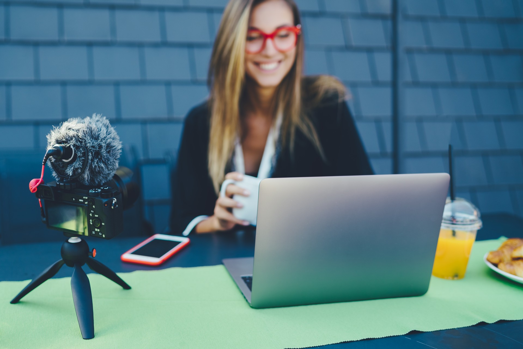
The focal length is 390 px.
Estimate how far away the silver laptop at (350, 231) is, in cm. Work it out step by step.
Edges: (223, 260), (435, 253)
Physical span across the line of sight ≈ 36.9 cm
Apparent span = sqrt((435 - 223)^2 + (260 - 253)^2) = 212 px
Depth = focal length * physical span / apparent span = 390 * 36.9 / 212 = 67.9 cm
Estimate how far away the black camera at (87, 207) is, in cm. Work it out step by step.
Edges: (35, 195), (138, 195)
Physical span across the line of sight ≈ 16.6 cm
Apparent span = 138 - 35 = 103 px
Depth = focal length * physical span / apparent span = 390 * 16.6 / 103 = 62.9 cm
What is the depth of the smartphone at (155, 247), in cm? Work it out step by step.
Edges: (120, 259), (189, 240)
Physical span across the line of sight ≈ 18.2 cm
Apparent span = sqrt((189 - 120)^2 + (259 - 240)^2) = 72 px
Depth = focal length * physical span / apparent span = 390 * 18.2 / 72 = 98.6 cm
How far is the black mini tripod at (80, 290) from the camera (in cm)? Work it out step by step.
Edges: (73, 237), (13, 303)
Physical span across the line of sight ≈ 15.4 cm
Apparent span = sqrt((73 - 13)^2 + (303 - 237)^2) = 89 px
Depth = focal length * physical span / apparent span = 390 * 15.4 / 89 = 67.5 cm
